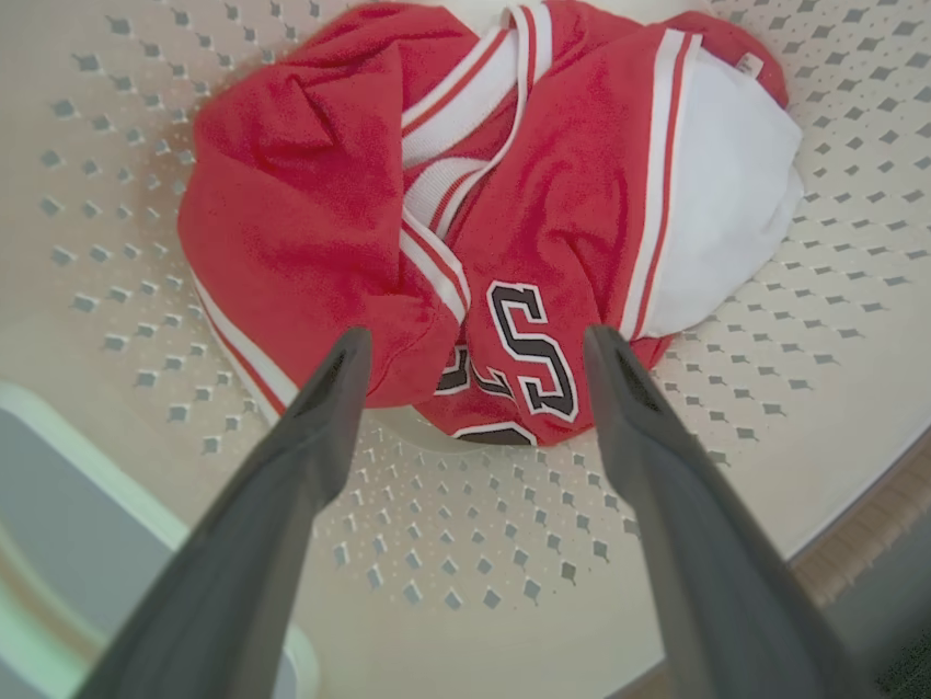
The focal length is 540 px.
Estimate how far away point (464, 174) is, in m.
0.215
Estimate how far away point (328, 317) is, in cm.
19.2
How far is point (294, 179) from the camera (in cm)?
19.1
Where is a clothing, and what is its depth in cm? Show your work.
Position in the image: (473, 193)
Opposite edges: (189, 187), (776, 245)
Size in pixels = √((776 - 189)² + (245 - 187)²) = 590 px
Real size ≈ 22.9 cm
Depth = focal length × real size / size in pixels = 540 × 22.9 / 590 = 21.0 cm
